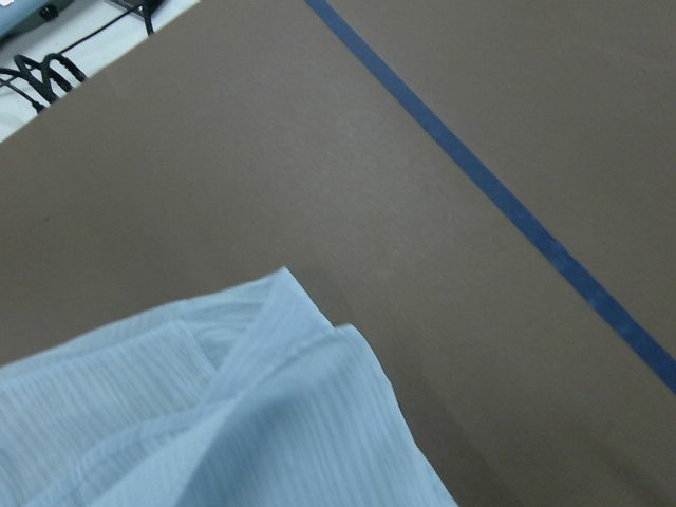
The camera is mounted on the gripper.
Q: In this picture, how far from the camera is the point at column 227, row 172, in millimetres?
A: approximately 286 millimetres
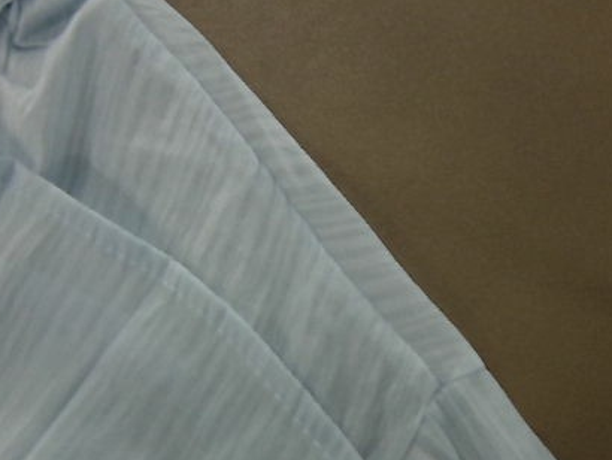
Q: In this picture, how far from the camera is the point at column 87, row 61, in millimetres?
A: approximately 203 millimetres
